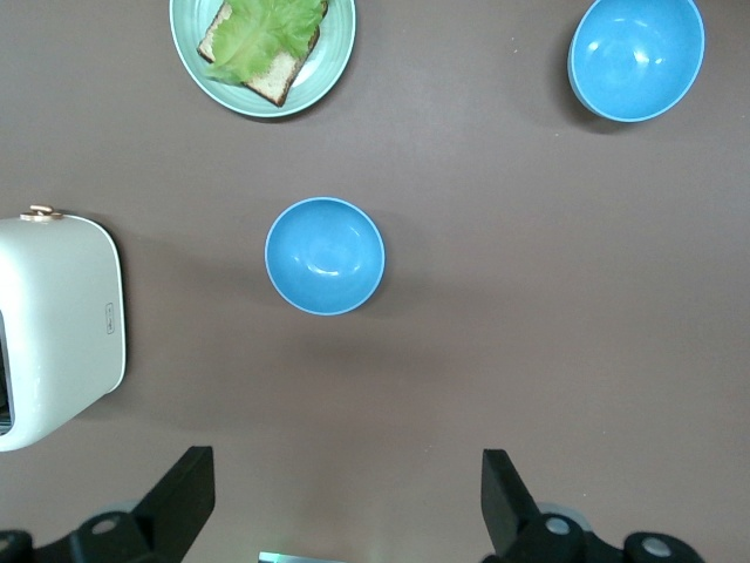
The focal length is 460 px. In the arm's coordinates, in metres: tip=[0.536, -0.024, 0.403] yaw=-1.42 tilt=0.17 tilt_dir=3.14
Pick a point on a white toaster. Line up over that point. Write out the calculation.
White toaster: at (52, 327)
Where the gripper would land: (377, 260)
Gap right in the image ≈ -0.321 m
Gap up in the image ≈ -0.044 m
Image right, in the arm's axes = (cos(yaw), sin(yaw)) = (cos(-1.42), sin(-1.42)) = (0.150, -0.989)
Image up, in the arm's axes = (-sin(yaw), cos(yaw)) = (0.989, 0.150)
Move = gap right × image right + gap up × image up = -0.321 × (0.150, -0.989) + (-0.044) × (0.989, 0.150) = (-0.092, 0.311) m
Goal = tip + move = (0.536, -0.024) + (-0.092, 0.311) = (0.444, 0.287) m
Distance to move = √((-0.092)² + 0.311²) = 0.324 m
Lined up before the move (within 0.02 m)? 0.324 ≥ 0.02, so no
